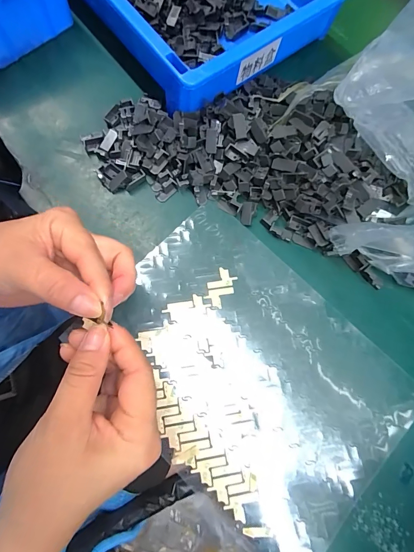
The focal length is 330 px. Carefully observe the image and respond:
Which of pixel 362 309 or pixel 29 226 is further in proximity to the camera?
pixel 362 309

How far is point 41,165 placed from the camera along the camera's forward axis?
0.987 feet

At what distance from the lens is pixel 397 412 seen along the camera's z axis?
279 mm

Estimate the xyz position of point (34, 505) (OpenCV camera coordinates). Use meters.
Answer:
(-0.081, 0.106, 0.155)

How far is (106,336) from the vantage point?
0.187 metres

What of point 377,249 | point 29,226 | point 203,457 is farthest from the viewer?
point 377,249

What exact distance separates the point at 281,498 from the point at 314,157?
0.276 metres

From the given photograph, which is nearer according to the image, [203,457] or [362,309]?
[203,457]

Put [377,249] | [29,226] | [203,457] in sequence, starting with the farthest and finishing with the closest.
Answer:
[377,249] → [203,457] → [29,226]

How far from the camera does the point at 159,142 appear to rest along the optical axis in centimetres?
30.0

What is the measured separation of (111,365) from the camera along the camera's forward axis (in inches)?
8.27

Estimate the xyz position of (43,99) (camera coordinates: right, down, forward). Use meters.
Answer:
(-0.166, -0.179, 0.315)

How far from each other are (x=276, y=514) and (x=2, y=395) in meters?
0.246

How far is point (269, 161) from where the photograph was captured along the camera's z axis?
29.7 centimetres

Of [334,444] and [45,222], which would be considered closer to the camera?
[45,222]

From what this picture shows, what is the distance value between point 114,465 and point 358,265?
248mm

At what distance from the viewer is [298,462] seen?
26.7 cm

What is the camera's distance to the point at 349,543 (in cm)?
25.7

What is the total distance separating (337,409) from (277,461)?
6.3cm

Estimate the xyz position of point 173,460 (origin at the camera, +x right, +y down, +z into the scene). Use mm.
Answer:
(-26, 137, 254)

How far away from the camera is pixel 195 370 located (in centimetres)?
27.4

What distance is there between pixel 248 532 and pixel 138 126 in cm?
34.6

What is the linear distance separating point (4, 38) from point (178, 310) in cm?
30.4
